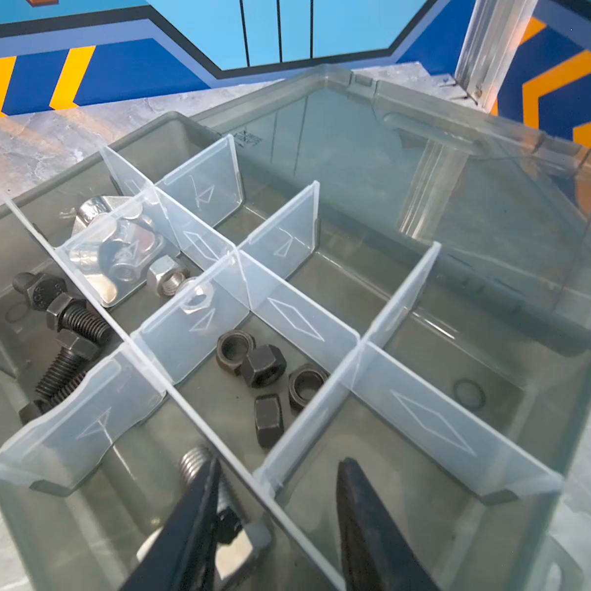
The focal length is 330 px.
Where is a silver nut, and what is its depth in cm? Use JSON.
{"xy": [166, 272], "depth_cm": 20.0}
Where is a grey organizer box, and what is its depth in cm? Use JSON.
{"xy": [379, 290], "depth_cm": 20.8}
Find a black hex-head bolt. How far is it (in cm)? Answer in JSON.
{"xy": [41, 286], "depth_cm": 20.4}
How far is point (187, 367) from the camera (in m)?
0.181
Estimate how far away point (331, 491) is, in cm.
15.2
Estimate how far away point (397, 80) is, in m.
0.371
